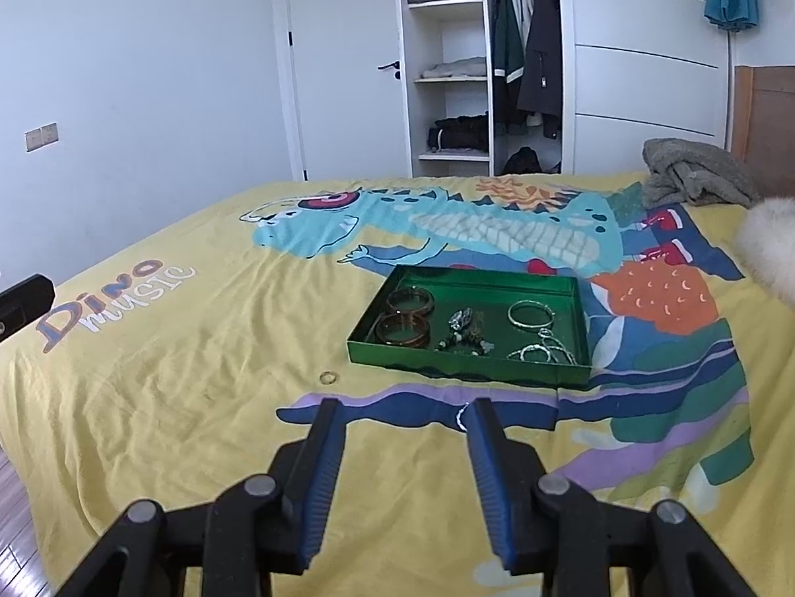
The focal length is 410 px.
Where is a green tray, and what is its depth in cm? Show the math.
Location: (486, 292)
Edges: (363, 314), (586, 334)
Size in pixels = sqrt((586 - 363)^2 + (334 - 314)^2) = 224 px
Real size ≈ 31.6 cm
Distance = focal length * real size / size in pixels = 410 * 31.6 / 224 = 57.8 cm
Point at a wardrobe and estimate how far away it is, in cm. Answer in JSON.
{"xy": [630, 24], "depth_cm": 114.9}
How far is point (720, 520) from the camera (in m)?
0.218
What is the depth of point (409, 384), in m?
0.468
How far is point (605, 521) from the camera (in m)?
0.065
